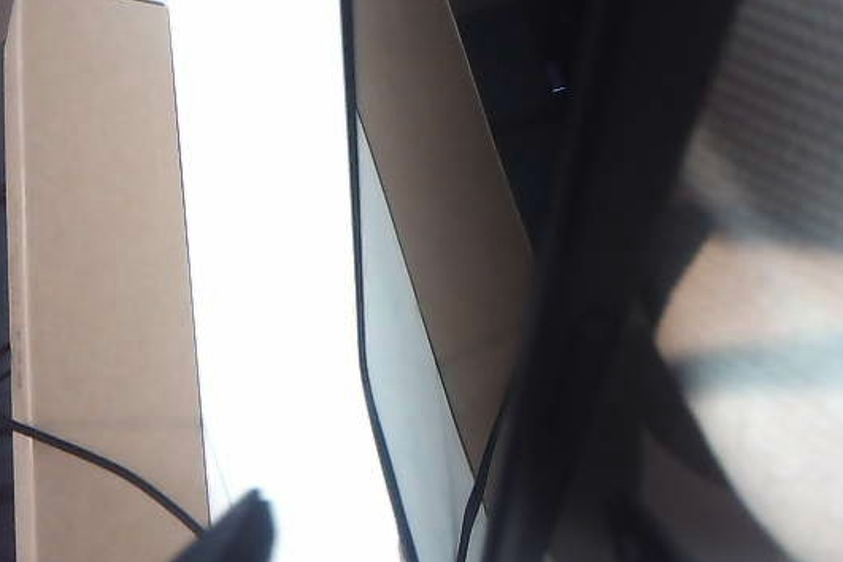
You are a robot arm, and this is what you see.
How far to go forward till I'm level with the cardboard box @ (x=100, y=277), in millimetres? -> Along where the gripper points, the separation between its tips and the cardboard box @ (x=100, y=277) is 202 mm.
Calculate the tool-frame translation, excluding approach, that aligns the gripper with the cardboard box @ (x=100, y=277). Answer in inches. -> Aligning the claw with the cardboard box @ (x=100, y=277) in the gripper's frame takes 7.0 in left and 4.1 in down.
